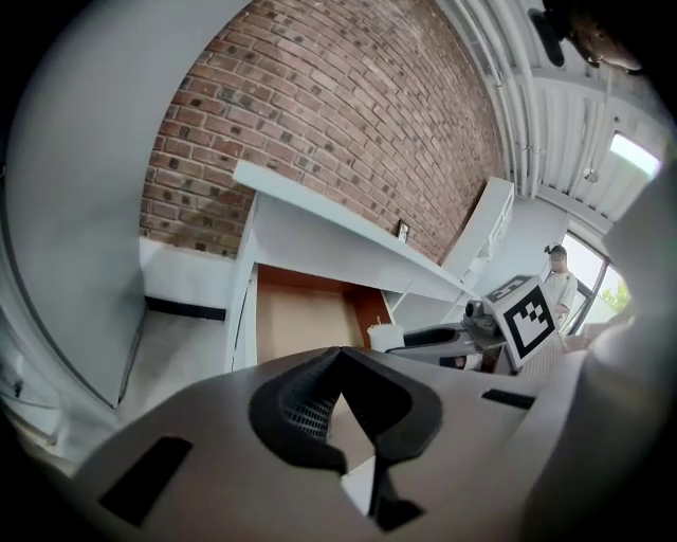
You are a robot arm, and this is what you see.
1. Find out if the spot at (241, 268) is farther than 15 in from the camera
Return a boolean.
false
2. what depth is the spot at (366, 294) at
Round it.
16 in
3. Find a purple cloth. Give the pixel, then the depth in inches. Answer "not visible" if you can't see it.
not visible
4. Compute the depth of the open desk drawer in camera coordinates. Round it. Answer "not visible" if you can't see it.
12 in
